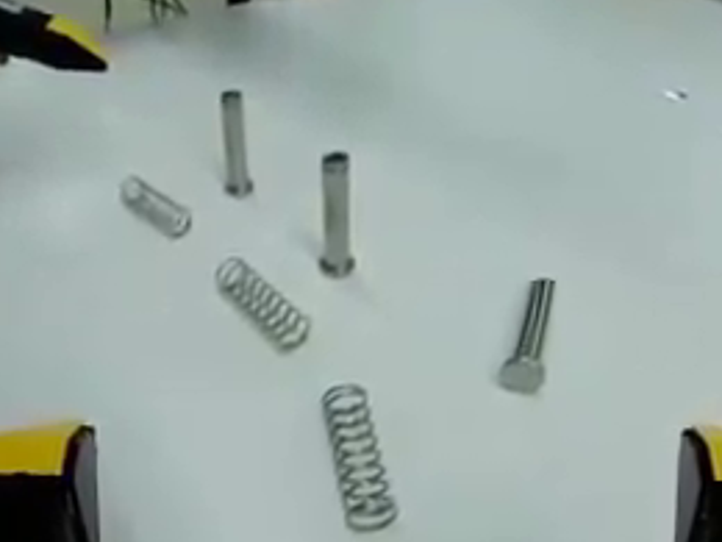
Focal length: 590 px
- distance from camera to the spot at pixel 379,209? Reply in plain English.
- The estimated depth of the spot at pixel 379,209 from the camera is 0.322m.
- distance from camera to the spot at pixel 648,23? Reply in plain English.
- The estimated depth of the spot at pixel 648,23 from the camera is 0.701m.
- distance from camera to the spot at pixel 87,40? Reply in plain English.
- The estimated depth of the spot at pixel 87,40 from the camera is 0.308m.
